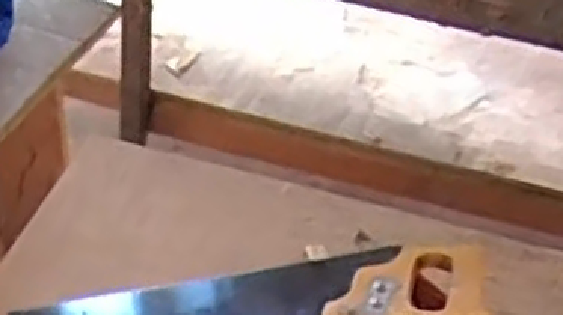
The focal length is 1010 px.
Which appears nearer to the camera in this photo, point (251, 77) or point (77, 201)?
point (77, 201)

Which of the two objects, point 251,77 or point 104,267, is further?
point 251,77

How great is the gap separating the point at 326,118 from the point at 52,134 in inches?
43.35

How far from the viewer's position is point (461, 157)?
2.24 m

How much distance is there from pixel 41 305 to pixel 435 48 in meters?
1.74

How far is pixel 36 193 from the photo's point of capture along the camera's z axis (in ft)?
4.09

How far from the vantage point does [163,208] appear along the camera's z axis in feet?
3.11

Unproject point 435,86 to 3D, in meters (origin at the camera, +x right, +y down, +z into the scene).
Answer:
(0.369, -0.171, 2.478)

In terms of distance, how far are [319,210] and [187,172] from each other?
13.4cm

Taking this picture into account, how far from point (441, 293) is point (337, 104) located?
54.77 inches

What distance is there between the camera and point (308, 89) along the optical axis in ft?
7.55

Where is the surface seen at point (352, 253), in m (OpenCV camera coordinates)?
(0.062, 0.085, 0.901)

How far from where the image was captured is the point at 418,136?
2.26 m

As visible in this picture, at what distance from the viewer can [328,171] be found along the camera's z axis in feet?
6.17

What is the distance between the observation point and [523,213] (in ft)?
6.02

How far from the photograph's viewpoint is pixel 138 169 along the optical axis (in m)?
0.99

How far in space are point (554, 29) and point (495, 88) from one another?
35.25 inches

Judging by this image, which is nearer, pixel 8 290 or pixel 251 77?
pixel 8 290

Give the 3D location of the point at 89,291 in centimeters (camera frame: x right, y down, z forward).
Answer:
(-16.7, 11.7, 86.9)

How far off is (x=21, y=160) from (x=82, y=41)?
152 millimetres

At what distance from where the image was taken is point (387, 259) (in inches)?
35.26
